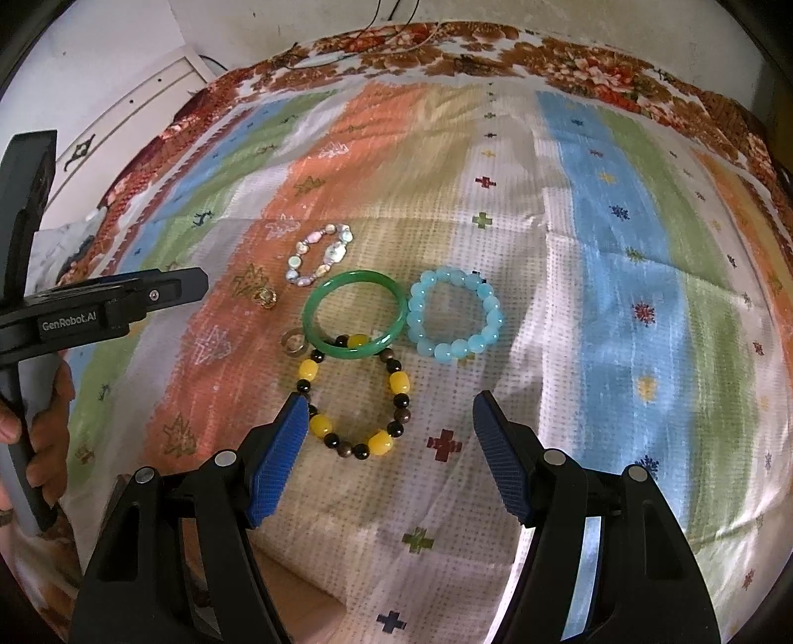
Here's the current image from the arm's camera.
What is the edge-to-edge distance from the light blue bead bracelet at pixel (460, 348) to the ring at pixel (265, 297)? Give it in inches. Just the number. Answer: 4.3
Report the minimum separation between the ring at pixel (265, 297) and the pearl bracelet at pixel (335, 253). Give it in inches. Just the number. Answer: 0.6
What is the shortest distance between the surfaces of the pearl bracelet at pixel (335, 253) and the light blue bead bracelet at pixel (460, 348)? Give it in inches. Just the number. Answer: 2.6
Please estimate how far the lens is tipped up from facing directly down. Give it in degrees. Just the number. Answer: 29
